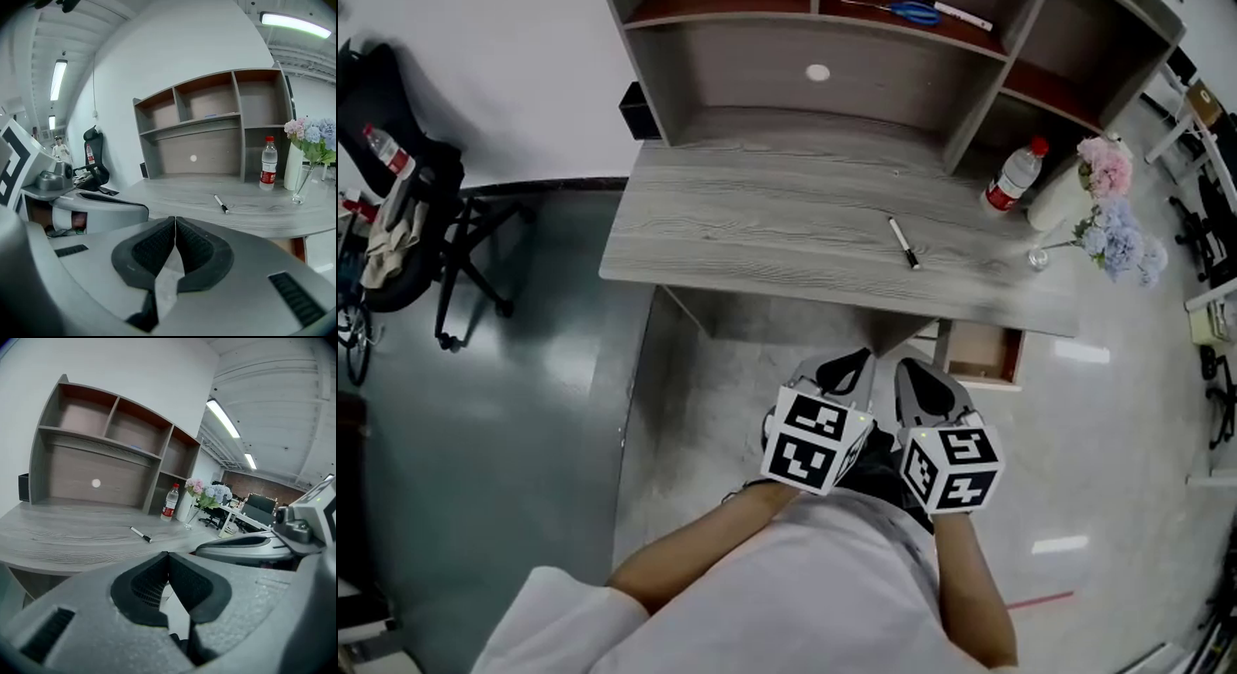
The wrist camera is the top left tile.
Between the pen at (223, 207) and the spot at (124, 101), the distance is one hundred fifteen centimetres.
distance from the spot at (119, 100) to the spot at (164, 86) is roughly fifty-six centimetres
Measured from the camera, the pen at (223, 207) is thirty centimetres away.
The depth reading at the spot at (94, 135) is one hundred twenty-four centimetres.
